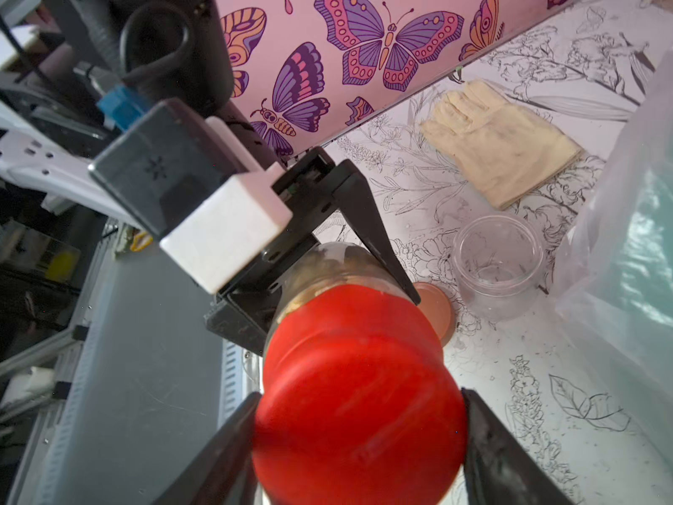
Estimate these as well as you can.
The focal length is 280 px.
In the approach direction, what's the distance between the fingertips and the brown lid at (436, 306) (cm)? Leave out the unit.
22.6
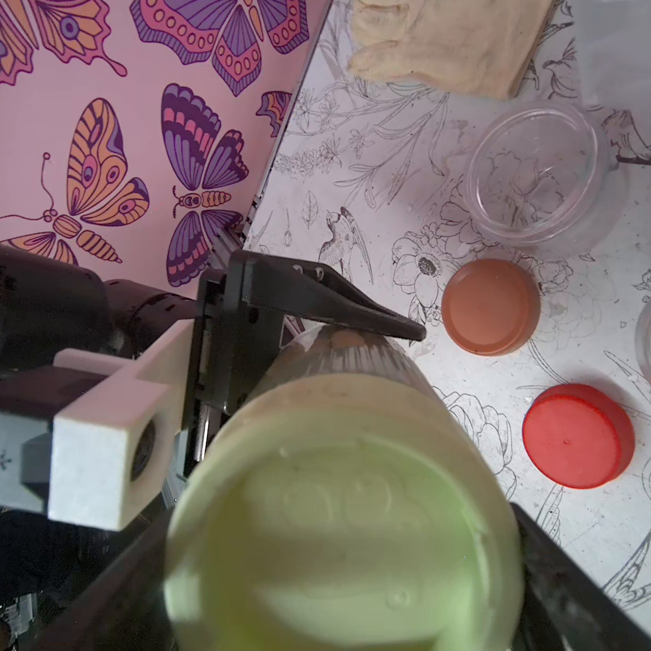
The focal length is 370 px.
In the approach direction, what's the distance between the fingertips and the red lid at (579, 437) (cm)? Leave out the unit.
14.2
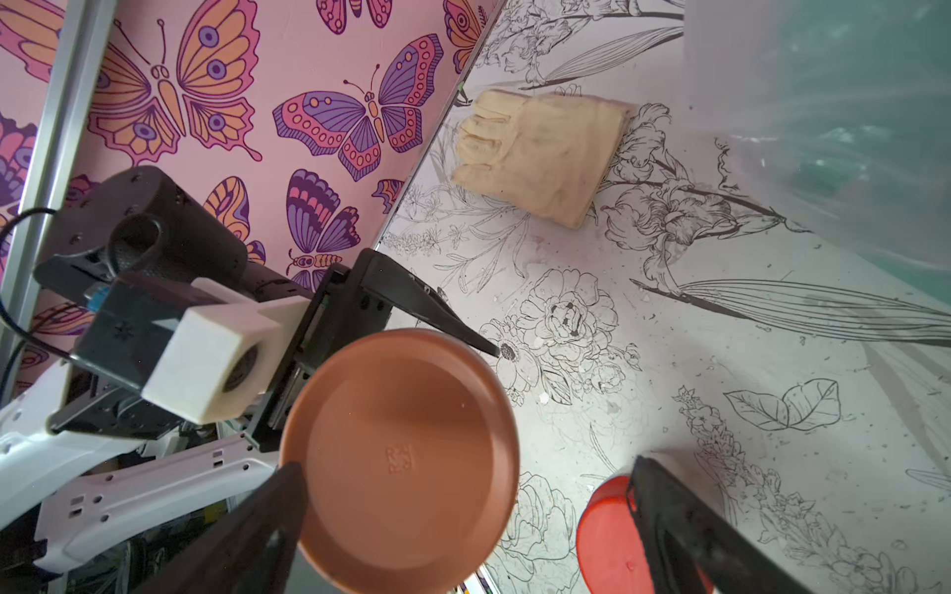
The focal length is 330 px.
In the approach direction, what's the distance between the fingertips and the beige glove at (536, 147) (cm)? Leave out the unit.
39.1
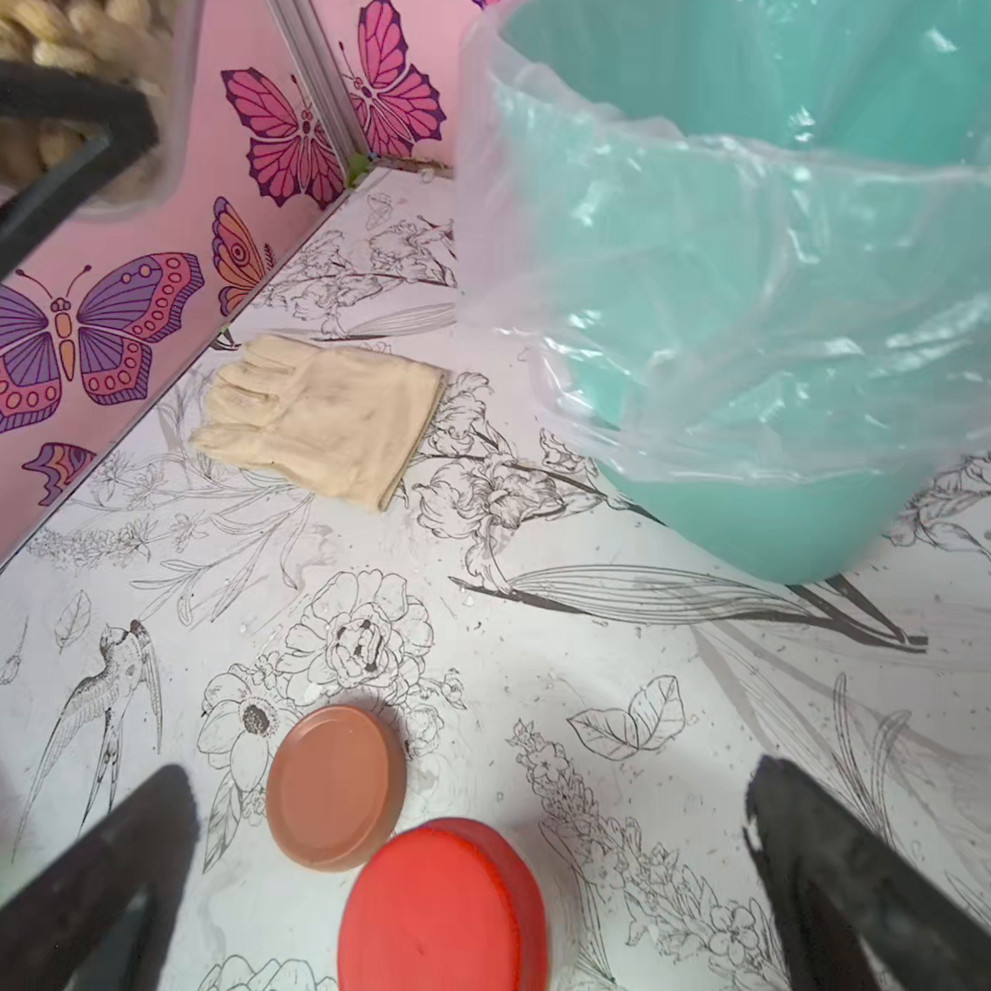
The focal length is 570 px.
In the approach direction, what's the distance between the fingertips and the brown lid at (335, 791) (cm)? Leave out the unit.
15.7
